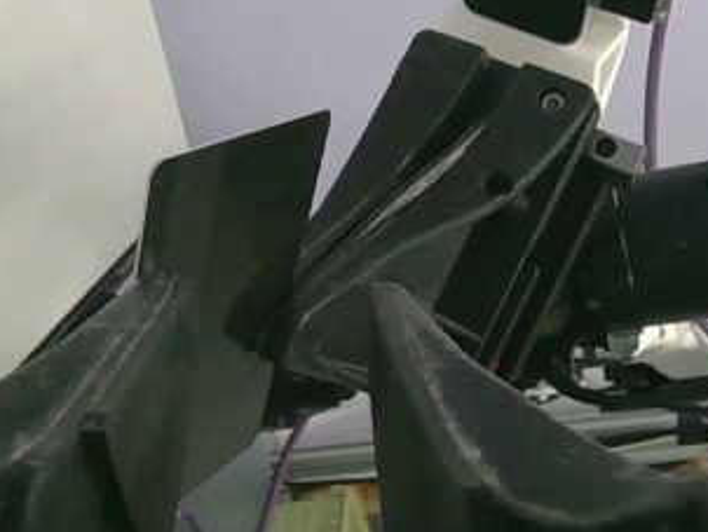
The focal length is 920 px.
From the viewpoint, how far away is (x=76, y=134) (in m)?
0.592

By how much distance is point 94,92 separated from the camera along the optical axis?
2.065 feet

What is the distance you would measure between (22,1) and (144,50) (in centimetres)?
19.3

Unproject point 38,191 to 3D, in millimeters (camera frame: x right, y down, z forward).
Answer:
(-188, -45, 534)

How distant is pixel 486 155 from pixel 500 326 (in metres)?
0.049

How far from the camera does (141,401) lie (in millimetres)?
113

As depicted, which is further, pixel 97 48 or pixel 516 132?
pixel 97 48

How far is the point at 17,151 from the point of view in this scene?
51.4cm

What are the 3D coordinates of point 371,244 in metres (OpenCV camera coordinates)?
(0.004, -0.005, 0.221)

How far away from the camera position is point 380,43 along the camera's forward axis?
79.2 centimetres

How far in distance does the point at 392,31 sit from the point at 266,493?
1.455 ft

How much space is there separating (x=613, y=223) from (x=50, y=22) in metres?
0.406

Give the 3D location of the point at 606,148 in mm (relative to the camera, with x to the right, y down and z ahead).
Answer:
(74, -35, 271)

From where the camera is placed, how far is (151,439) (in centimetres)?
12.1

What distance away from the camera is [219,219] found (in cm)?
16.5

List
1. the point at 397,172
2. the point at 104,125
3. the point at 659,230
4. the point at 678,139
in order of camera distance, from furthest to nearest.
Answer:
the point at 678,139 > the point at 104,125 > the point at 659,230 > the point at 397,172

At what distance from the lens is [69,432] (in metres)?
0.085

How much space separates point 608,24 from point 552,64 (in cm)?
2.4

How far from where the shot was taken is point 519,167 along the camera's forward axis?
0.245 metres

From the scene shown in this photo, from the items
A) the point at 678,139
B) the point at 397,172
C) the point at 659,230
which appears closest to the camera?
the point at 397,172

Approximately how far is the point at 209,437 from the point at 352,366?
44mm

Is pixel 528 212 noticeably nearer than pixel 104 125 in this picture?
Yes

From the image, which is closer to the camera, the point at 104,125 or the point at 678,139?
the point at 104,125
